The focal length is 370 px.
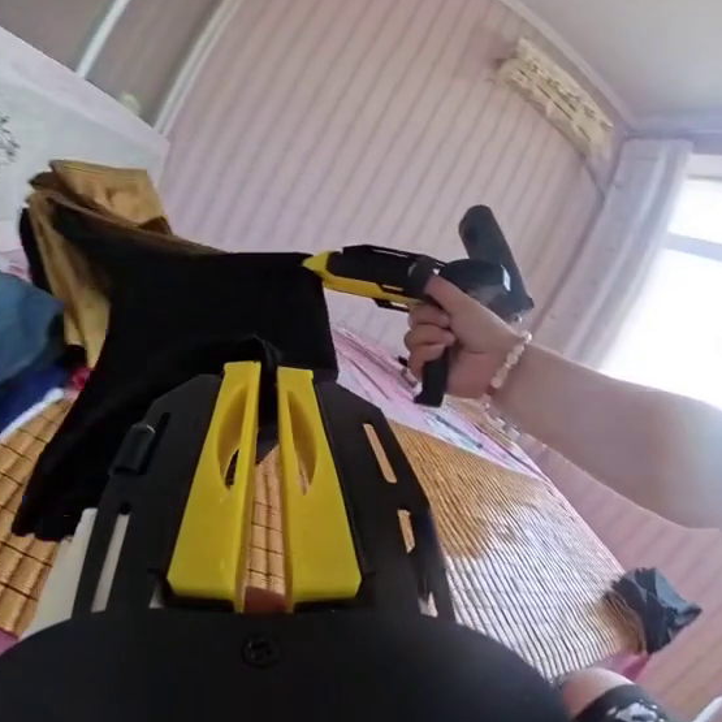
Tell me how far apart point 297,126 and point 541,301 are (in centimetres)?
198.8

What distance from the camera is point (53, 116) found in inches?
23.45

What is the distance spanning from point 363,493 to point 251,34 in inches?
90.86

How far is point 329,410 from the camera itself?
10.1 cm

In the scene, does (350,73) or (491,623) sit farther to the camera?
(350,73)

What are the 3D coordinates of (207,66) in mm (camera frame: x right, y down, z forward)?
(-727, -1592, 1458)

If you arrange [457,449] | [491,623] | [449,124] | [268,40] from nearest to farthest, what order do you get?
[491,623]
[457,449]
[268,40]
[449,124]

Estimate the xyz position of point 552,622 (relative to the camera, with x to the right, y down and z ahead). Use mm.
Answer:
(403, 495, 568)

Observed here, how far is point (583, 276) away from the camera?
91.36 inches

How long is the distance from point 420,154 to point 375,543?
89.47 inches

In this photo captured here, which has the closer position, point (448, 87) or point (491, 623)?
point (491, 623)

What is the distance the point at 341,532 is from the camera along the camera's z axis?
2.77 inches

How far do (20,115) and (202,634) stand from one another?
1.040 m

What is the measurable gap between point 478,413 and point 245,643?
1.884 m

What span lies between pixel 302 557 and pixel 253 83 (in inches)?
86.47

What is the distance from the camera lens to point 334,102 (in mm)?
1716

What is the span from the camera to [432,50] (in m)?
1.703

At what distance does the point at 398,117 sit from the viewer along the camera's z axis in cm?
183.3

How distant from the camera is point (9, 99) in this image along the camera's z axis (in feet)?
1.343

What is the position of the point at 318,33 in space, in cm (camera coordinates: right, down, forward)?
(-12.5, -179.2, 152.6)

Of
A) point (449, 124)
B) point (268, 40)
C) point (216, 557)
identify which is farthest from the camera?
point (449, 124)

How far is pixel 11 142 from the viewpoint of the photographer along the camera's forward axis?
47.8cm

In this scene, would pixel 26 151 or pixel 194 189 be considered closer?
pixel 26 151
